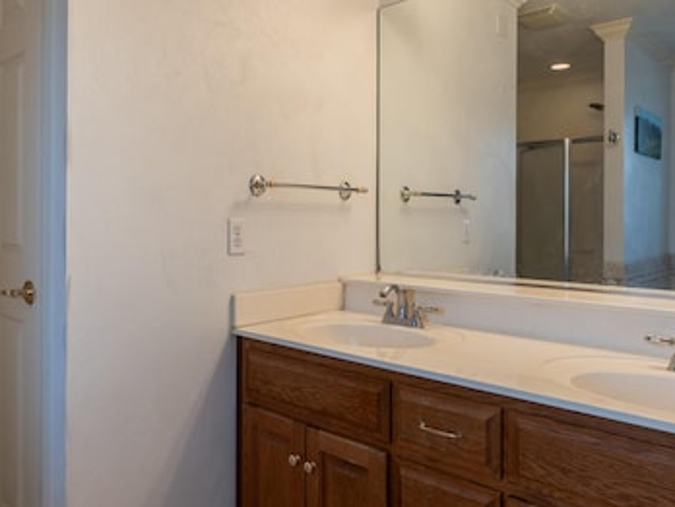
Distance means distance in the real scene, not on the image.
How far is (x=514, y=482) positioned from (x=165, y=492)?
3.05 feet

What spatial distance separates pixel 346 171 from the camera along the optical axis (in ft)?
7.18

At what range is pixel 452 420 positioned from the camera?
1.38 metres

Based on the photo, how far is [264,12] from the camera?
6.04 ft

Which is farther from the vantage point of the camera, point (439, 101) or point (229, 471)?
point (439, 101)

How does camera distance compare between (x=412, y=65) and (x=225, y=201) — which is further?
(x=412, y=65)

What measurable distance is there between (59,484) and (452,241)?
58.6 inches

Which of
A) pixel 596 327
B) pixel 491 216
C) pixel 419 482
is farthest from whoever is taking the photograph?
pixel 491 216

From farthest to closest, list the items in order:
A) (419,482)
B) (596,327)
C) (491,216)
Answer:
1. (491,216)
2. (596,327)
3. (419,482)

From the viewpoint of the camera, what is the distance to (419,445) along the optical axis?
4.71 feet

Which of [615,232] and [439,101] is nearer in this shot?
[615,232]

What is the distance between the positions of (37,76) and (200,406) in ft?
3.41

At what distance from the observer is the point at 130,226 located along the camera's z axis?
1.52 m

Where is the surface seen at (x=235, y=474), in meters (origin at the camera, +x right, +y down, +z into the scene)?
(-0.32, 0.68, 1.87)

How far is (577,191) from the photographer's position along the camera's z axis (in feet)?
6.48

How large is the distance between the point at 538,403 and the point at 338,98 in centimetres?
129

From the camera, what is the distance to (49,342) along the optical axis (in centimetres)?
146

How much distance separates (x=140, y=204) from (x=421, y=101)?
122 cm

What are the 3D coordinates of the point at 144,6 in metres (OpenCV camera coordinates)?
(-0.52, -0.66, 1.51)

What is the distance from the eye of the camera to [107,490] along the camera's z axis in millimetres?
1524

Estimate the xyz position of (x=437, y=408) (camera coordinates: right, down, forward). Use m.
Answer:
(0.21, 0.34, 1.40)

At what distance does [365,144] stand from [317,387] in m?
1.02

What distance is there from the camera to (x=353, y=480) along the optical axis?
1558 millimetres
